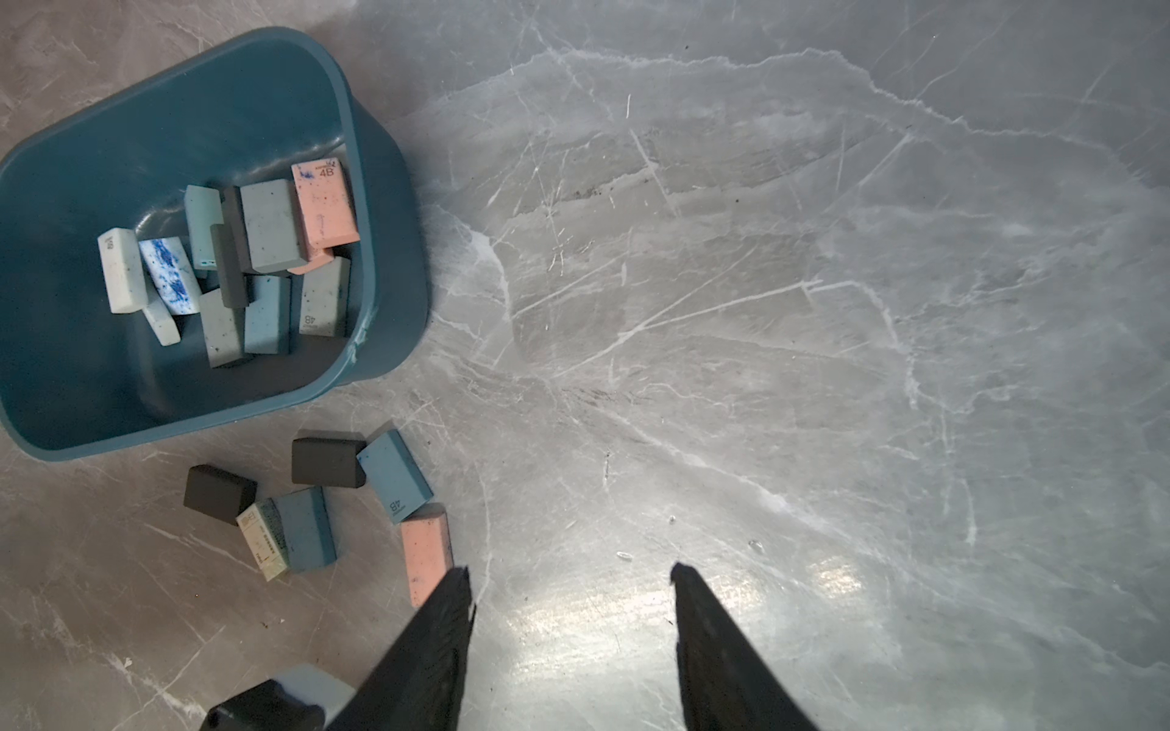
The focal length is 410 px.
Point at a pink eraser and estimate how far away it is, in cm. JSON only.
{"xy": [331, 229], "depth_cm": 22.5}
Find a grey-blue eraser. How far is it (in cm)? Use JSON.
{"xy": [396, 478], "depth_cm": 23.3}
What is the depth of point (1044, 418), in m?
0.18
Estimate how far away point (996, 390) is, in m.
0.18
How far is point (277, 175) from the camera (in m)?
0.26
